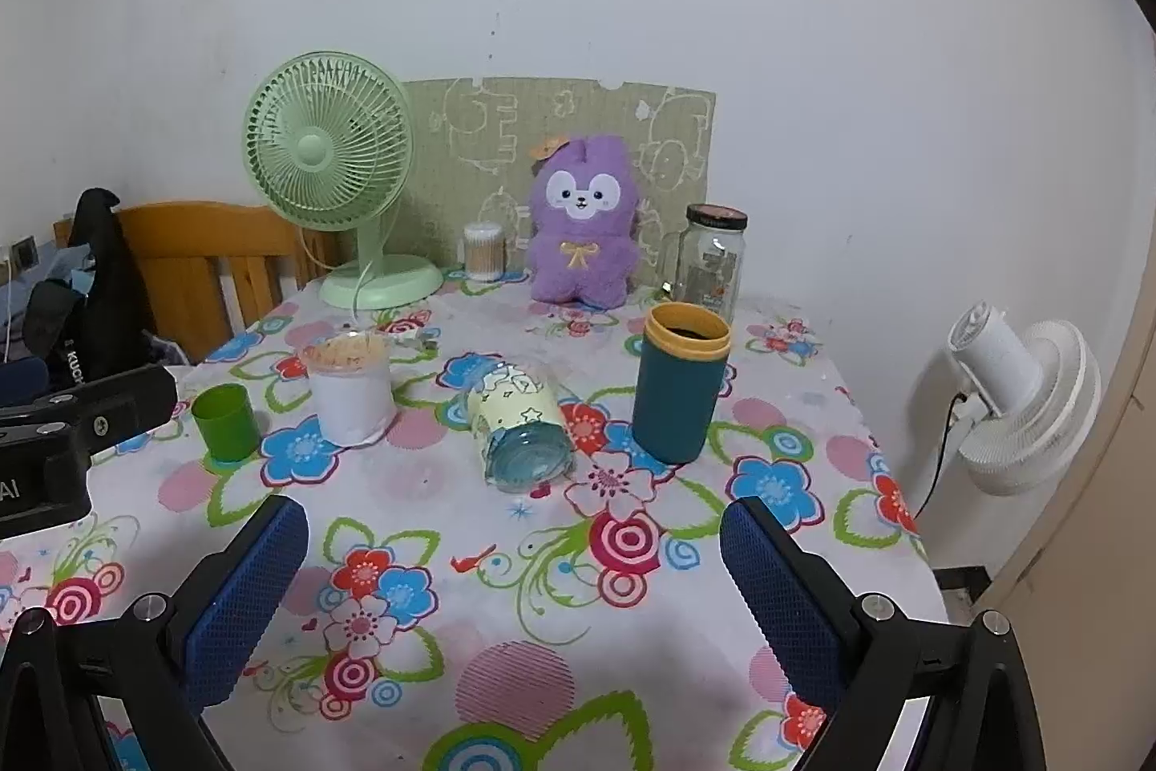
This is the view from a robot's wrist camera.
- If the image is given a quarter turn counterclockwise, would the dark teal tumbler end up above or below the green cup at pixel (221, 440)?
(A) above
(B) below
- (A)
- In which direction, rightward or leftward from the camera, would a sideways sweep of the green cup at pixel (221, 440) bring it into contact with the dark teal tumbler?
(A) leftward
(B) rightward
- (B)
